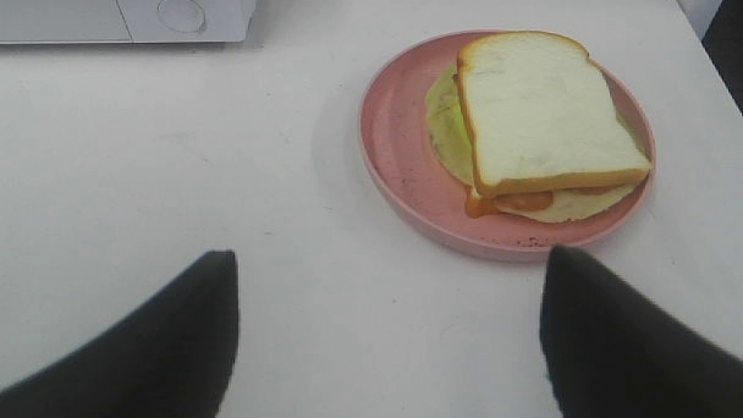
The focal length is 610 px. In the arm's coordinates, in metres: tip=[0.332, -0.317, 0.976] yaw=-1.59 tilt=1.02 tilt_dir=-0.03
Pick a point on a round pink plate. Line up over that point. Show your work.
Round pink plate: pixel (403, 150)
Spot straight below the gripper: below the image
Gap right in the image ≈ 0.022 m
Gap up in the image ≈ 0.220 m
Image right, in the arm's axes = (cos(yaw), sin(yaw)) = (cos(-1.59), sin(-1.59)) = (-0.019, -1.000)
Image up, in the arm's axes = (-sin(yaw), cos(yaw)) = (1.000, -0.019)
Move = gap right × image right + gap up × image up = 0.022 × (-0.019, -1.000) + 0.220 × (1.000, -0.019) = (0.220, -0.026) m
Target = tip + move = (0.332, -0.317) + (0.220, -0.026) = (0.552, -0.343) m
Distance to move = √(0.220² + (-0.026)²) = 0.222 m
Already lined up (within 0.02 m)? 0.222 ≥ 0.02, so no
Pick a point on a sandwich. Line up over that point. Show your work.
Sandwich: pixel (545, 121)
Spot straight below the gripper: below the image
Gap right in the image ≈ 0.114 m
Gap up in the image ≈ 0.207 m
Image right, in the arm's axes = (cos(yaw), sin(yaw)) = (cos(-1.59), sin(-1.59)) = (-0.019, -1.000)
Image up, in the arm's axes = (-sin(yaw), cos(yaw)) = (1.000, -0.019)
Move = gap right × image right + gap up × image up = 0.114 × (-0.019, -1.000) + 0.207 × (1.000, -0.019) = (0.205, -0.118) m
Target = tip + move = (0.332, -0.317) + (0.205, -0.118) = (0.537, -0.435) m
Distance to move = √(0.205² + (-0.118)²) = 0.237 m
Already lined up (within 0.02 m)? 0.237 ≥ 0.02, so no
